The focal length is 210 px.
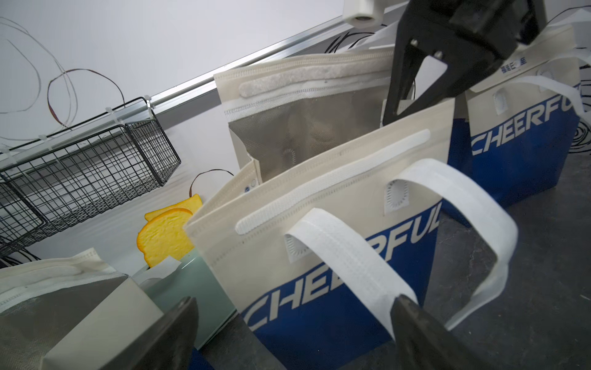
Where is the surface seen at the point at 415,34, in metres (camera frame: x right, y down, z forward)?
(0.089, -0.103, 0.149)

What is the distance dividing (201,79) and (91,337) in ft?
1.284

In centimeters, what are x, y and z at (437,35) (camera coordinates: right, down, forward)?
(9.7, -9.5, 13.8)

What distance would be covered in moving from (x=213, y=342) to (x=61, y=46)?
573 millimetres

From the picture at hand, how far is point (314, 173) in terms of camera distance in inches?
4.77

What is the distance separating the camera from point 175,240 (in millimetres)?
385

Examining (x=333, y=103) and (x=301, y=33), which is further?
(x=301, y=33)

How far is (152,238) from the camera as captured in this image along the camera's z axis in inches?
14.28

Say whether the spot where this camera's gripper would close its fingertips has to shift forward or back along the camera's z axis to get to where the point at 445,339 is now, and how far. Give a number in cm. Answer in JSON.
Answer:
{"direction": "back", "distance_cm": 2.9}

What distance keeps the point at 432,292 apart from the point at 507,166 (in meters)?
0.227

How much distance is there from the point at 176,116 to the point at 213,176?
0.145m

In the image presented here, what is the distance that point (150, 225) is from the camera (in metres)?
0.362

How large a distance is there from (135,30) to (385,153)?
1.630 ft

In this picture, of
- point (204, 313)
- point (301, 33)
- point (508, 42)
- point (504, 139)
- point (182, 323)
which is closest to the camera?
point (182, 323)

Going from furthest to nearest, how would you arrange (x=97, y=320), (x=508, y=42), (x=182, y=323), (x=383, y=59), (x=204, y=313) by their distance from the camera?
(x=204, y=313), (x=383, y=59), (x=97, y=320), (x=508, y=42), (x=182, y=323)

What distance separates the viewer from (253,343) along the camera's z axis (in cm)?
37.4

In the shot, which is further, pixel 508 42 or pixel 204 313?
pixel 204 313

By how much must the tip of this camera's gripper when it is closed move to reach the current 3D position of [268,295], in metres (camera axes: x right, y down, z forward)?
(-0.017, 0.019, 0.046)

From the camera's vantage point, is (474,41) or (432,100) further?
(432,100)

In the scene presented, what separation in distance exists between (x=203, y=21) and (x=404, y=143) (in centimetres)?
46.2

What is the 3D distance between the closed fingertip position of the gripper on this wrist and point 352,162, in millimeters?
81

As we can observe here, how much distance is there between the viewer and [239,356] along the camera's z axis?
14.34 inches

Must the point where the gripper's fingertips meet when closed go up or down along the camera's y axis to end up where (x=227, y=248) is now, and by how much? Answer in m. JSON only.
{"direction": "up", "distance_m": 0.018}

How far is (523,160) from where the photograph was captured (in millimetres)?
335

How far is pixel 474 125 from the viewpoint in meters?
0.315

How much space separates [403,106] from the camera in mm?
183

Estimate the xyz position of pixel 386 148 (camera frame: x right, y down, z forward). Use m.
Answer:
(0.059, -0.023, 0.132)
